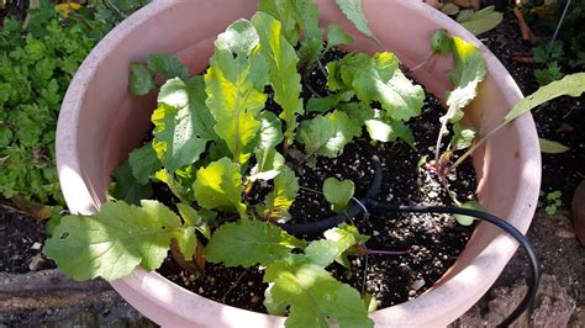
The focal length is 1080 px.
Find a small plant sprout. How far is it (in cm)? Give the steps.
Location: (338, 192)
Endpoints: (333, 178), (342, 211)
Span in pixels = √((342 − 333)² + (211 − 178)²) = 34 px
Actual span ≈ 3.0 cm
Depth = focal length × actual span ÷ span in pixels = 1080 × 3.0 ÷ 34 = 95.3 cm
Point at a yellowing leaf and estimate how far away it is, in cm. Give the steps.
Location: (237, 88)
Endpoints: (236, 162), (237, 21)
Span in pixels = √((237 − 236)² + (162 − 21)²) = 141 px
Actual span ≈ 11.5 cm
Depth = focal length × actual span ÷ span in pixels = 1080 × 11.5 ÷ 141 = 88.1 cm
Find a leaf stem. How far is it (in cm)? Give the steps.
Location: (477, 146)
Endpoints: (447, 172), (509, 121)
Span in pixels = √((509 − 447)² + (172 − 121)²) = 80 px
Actual span ≈ 7.3 cm
Depth = focal length × actual span ÷ span in pixels = 1080 × 7.3 ÷ 80 = 98.5 cm
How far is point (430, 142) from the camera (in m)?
1.042
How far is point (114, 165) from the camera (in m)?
0.989
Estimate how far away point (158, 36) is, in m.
1.000
